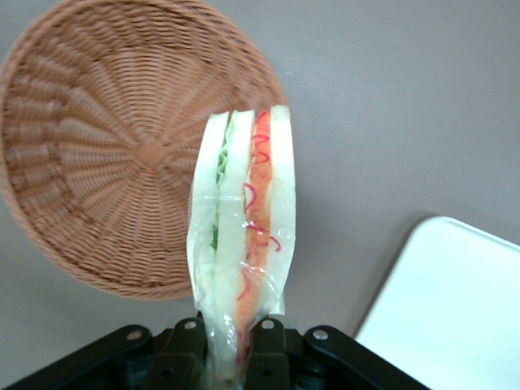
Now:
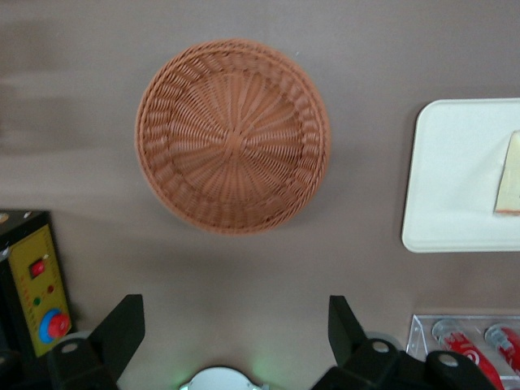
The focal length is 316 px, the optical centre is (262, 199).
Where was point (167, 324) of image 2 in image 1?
out of view
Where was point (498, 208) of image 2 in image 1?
out of view
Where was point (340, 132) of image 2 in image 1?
[305, 203]
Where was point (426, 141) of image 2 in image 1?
[412, 265]
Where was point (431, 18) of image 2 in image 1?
[477, 108]
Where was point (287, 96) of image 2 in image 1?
hidden
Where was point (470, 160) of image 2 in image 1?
[459, 314]
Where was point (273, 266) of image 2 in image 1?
hidden
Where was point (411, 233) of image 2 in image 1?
hidden
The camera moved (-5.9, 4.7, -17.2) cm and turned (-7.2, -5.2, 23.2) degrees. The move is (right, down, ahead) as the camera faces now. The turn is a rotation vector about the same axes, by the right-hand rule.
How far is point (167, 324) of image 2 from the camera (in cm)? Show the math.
Match in image 1: out of view, so can't triangulate
Depth ≈ 65.4 cm
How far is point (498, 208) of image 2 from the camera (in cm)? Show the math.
Match in image 1: out of view, so can't triangulate
Depth ≈ 55.1 cm
